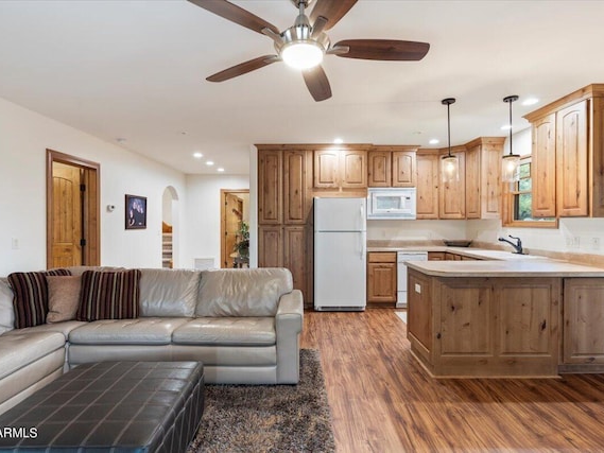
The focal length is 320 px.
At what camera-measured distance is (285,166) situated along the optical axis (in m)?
4.95

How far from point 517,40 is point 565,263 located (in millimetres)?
2306

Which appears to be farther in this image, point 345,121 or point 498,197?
point 498,197

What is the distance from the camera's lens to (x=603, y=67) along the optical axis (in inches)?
98.3

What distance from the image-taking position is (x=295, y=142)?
4816 mm

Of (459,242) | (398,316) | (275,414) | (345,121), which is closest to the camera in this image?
(275,414)

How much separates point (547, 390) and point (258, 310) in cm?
243

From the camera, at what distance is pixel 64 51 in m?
2.23

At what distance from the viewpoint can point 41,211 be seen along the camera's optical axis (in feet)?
11.5

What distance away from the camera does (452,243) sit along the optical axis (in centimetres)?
553

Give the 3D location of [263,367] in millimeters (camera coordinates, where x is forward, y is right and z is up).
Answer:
(2497, -301, -1110)

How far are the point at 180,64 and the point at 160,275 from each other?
6.30ft

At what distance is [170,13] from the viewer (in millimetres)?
1831

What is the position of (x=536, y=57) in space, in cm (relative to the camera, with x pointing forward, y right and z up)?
(236, 174, 125)

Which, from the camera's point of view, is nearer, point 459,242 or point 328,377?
point 328,377

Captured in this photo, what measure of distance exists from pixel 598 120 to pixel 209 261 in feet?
23.6

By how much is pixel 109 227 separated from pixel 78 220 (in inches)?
16.8

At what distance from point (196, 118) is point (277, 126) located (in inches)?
38.1

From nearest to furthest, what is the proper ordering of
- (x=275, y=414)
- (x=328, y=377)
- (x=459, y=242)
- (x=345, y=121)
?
(x=275, y=414) < (x=328, y=377) < (x=345, y=121) < (x=459, y=242)

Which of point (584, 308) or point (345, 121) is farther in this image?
point (345, 121)

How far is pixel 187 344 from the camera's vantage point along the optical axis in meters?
2.51

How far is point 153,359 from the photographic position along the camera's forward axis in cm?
251

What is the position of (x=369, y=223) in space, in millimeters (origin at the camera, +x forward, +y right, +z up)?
(5580, 1193, 58)
